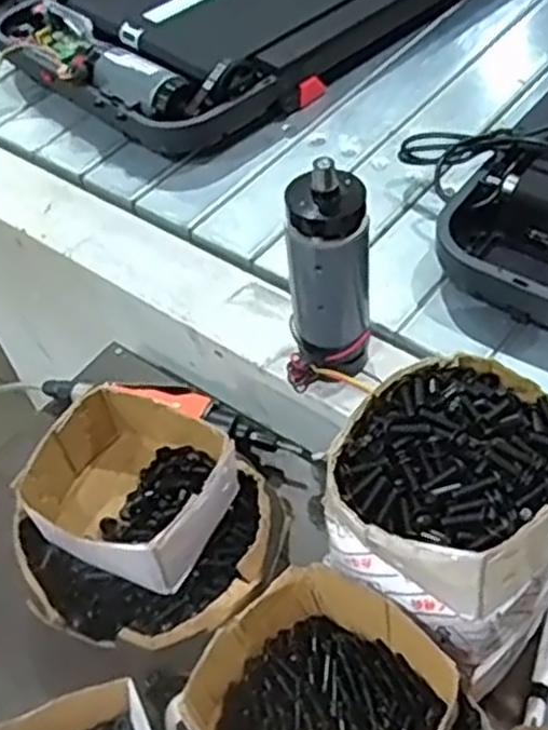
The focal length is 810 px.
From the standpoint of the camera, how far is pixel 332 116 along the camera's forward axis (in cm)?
108.0

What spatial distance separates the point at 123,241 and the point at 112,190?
0.103 metres

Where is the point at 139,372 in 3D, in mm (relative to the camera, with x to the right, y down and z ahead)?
(-152, 8, 917)

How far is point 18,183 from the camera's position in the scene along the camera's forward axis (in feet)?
3.521

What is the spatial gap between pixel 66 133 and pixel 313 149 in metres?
0.357

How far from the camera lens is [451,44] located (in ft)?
4.033

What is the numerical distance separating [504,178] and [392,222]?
138 millimetres

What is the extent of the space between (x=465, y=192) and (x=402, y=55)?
1.294 ft

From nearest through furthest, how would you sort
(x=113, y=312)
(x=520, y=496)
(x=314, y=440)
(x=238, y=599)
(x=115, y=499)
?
(x=520, y=496) < (x=238, y=599) < (x=115, y=499) < (x=314, y=440) < (x=113, y=312)

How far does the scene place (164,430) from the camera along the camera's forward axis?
754 millimetres

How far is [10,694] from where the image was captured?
725 millimetres

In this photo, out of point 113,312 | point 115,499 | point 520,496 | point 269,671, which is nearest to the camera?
point 520,496

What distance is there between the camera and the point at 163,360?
98.8 centimetres

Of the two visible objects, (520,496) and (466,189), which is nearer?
(520,496)

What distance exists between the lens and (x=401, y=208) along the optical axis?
95.4 cm

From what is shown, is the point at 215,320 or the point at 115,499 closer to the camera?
the point at 115,499

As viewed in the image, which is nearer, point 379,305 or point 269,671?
point 269,671

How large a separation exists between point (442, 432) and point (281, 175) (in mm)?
568

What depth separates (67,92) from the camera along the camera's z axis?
1151 millimetres

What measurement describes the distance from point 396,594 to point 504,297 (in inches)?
14.44

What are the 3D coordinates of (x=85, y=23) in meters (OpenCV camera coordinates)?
(-0.273, -0.495, 1.169)

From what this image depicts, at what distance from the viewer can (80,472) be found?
30.08 inches

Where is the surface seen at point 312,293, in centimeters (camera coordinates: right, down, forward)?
(3.4, -6.5, 72.6)
